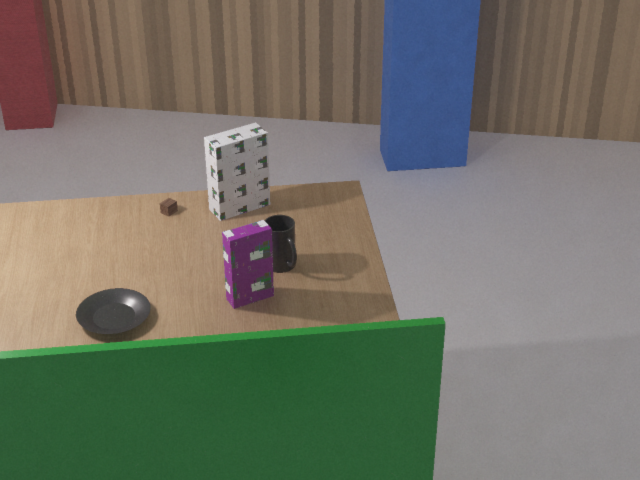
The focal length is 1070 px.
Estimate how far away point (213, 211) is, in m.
2.700
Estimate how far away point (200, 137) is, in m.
4.896
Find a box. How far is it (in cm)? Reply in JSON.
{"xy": [237, 171], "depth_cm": 263.2}
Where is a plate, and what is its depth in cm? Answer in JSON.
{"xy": [113, 311], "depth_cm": 237.4}
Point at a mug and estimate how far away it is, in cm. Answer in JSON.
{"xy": [283, 242], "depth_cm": 245.2}
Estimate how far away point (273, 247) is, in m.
2.461
